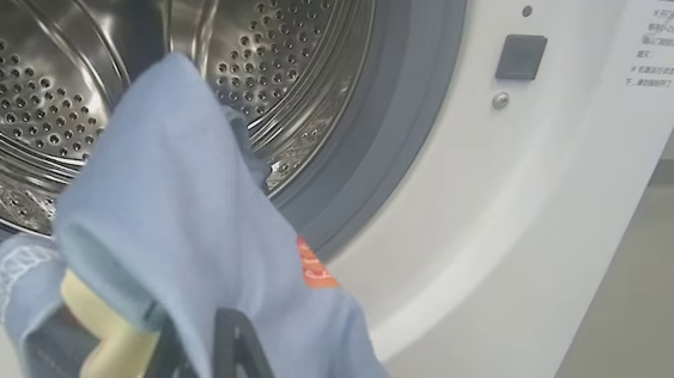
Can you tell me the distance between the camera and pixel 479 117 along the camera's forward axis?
34.1 cm

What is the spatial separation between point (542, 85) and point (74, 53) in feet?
1.46

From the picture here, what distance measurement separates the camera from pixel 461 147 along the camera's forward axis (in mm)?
347

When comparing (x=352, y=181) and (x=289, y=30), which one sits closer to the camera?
(x=352, y=181)

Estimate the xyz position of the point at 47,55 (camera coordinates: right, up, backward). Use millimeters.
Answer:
(-289, 135, -573)

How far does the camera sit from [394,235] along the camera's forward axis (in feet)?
1.19

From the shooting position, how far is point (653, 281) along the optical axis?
44.39 inches

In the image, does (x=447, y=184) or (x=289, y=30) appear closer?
(x=447, y=184)

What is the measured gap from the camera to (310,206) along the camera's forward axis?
0.35 m

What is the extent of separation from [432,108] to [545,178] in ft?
0.26

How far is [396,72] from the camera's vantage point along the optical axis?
0.32 m

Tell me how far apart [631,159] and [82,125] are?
19.67 inches

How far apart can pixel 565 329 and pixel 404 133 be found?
0.19 metres

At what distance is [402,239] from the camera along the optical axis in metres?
0.36

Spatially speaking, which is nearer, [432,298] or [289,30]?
[432,298]

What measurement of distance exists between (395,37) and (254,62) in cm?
36.0

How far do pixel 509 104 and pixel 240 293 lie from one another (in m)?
0.27

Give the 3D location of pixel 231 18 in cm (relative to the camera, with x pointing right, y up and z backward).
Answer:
(-10.9, 17.3, -62.4)

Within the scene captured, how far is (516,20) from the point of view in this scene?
0.32 meters

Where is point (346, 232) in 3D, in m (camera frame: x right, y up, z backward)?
(0.005, -0.027, -0.348)

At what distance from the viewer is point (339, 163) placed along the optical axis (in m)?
0.34
